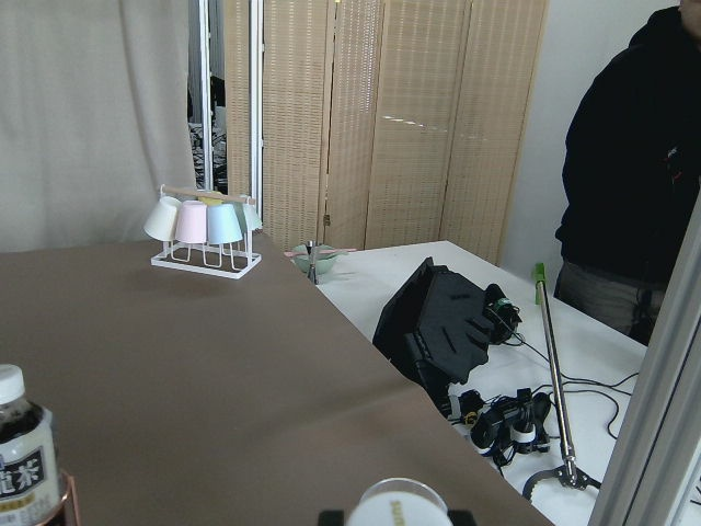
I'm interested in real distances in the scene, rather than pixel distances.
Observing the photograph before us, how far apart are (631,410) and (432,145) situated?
78.50 inches

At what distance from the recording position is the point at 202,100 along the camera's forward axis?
1871 millimetres

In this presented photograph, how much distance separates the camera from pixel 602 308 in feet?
4.397

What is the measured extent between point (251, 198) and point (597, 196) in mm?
845

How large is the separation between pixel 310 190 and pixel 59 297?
3.582 ft

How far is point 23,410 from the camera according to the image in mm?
336

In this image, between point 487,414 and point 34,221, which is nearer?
point 487,414

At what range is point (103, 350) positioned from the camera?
859 millimetres

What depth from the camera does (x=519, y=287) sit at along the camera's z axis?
1.461 meters

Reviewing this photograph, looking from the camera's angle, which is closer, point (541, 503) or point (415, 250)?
point (541, 503)

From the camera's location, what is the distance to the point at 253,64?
129.2 centimetres

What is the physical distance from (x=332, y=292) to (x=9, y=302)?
0.719 m

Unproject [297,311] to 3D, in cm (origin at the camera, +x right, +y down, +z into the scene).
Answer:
(-11.0, 10.2, 102.6)

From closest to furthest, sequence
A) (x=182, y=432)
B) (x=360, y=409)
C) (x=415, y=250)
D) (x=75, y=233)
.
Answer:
(x=182, y=432)
(x=360, y=409)
(x=415, y=250)
(x=75, y=233)

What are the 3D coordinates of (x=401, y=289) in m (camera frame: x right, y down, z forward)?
(0.102, 0.059, 1.042)

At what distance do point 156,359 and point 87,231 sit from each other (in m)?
1.192

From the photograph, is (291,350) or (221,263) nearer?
(291,350)

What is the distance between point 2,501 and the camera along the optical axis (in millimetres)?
324

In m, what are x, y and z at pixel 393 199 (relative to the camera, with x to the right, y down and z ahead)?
(0.194, -0.285, 2.350)

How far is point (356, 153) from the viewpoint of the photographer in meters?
2.135

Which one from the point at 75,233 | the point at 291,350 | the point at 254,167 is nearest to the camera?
the point at 291,350

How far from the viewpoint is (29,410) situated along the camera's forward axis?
0.338 metres

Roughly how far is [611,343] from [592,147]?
18.71 inches
